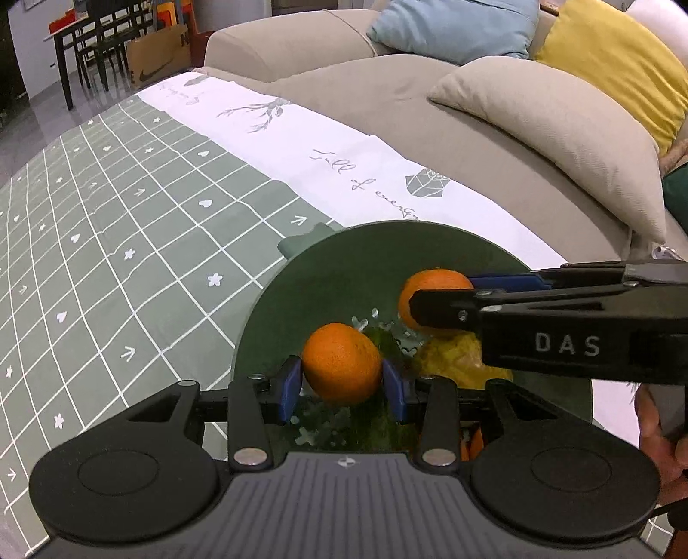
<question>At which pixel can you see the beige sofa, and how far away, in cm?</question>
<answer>(430, 108), 45.0 cm</answer>
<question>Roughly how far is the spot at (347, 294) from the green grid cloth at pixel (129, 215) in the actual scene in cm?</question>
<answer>about 27.4 cm</answer>
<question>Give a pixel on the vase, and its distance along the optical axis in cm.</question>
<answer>not found</answer>
